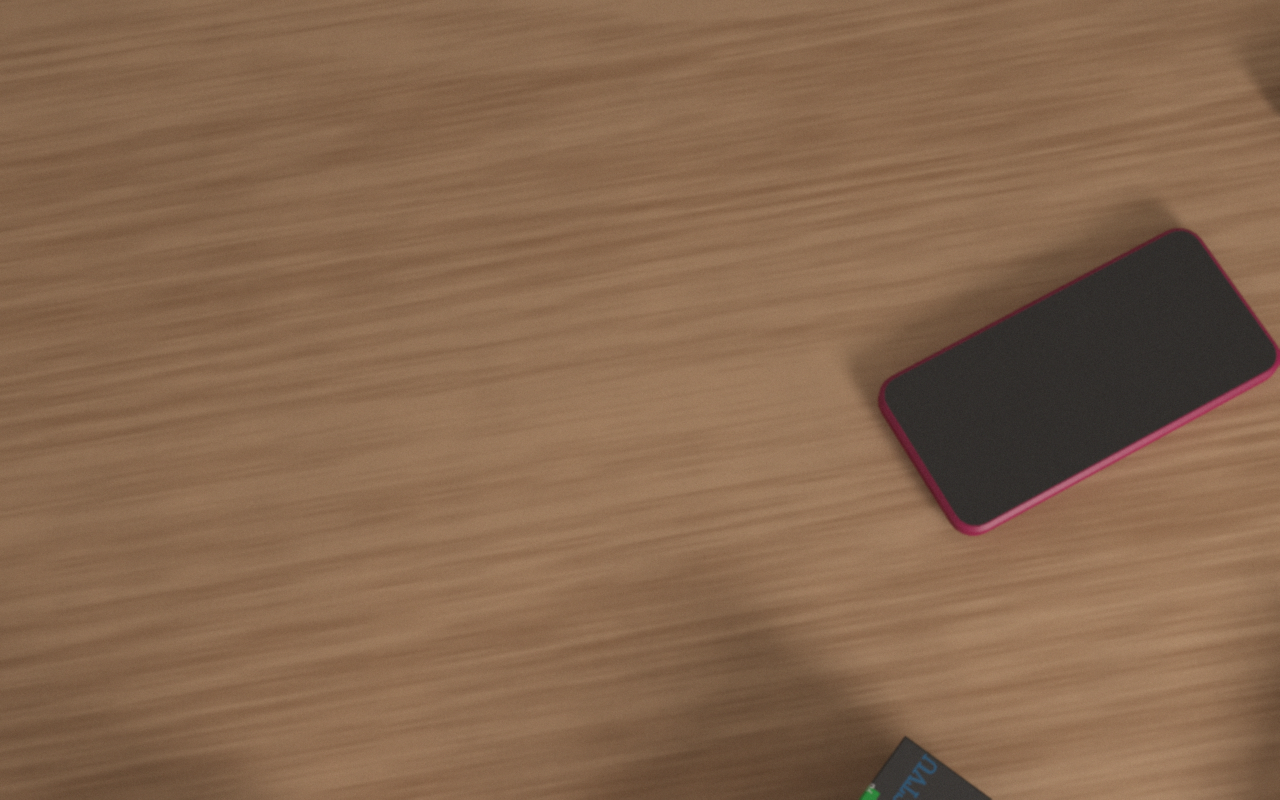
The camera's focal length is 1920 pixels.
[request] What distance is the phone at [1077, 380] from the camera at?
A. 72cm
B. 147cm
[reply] A. 72cm
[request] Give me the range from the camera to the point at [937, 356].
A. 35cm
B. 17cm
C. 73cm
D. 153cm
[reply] C. 73cm
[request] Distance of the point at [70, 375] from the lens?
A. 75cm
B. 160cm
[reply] A. 75cm
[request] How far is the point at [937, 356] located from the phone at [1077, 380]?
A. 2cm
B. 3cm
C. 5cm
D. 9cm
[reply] C. 5cm
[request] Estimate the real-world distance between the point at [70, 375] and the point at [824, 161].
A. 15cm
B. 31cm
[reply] B. 31cm
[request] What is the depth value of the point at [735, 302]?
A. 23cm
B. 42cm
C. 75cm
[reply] C. 75cm
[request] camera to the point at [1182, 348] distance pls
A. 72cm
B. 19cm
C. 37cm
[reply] A. 72cm
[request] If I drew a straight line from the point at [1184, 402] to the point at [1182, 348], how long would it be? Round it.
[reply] 2cm
